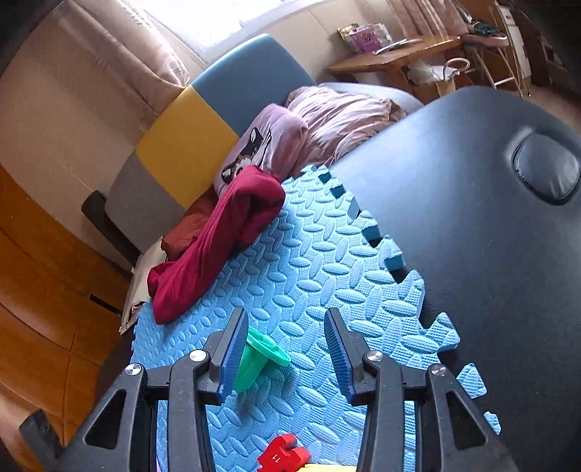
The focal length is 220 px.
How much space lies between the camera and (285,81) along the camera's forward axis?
25.95 inches

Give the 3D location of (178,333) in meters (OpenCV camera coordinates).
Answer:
(-0.176, 0.131, 0.319)

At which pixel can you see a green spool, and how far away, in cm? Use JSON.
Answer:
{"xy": [260, 357], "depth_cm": 18.0}

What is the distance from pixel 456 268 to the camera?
14.6 cm

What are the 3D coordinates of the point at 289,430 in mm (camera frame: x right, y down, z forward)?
(3, 150, 146)

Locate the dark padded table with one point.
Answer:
(490,236)

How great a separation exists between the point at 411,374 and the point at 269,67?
3.088ft

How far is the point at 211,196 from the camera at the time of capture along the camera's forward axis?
82.2cm

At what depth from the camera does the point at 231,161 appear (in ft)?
2.27

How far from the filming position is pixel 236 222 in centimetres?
28.3

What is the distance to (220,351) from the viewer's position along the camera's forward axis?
7.9cm

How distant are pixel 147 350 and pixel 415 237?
487 mm

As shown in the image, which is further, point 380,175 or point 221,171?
point 221,171

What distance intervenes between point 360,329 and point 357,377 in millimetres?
107

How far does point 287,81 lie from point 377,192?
71.4cm

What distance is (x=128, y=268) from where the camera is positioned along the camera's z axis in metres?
1.34

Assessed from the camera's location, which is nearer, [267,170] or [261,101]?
[267,170]

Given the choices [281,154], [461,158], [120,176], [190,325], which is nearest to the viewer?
[461,158]

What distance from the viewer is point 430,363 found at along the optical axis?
11.8 cm
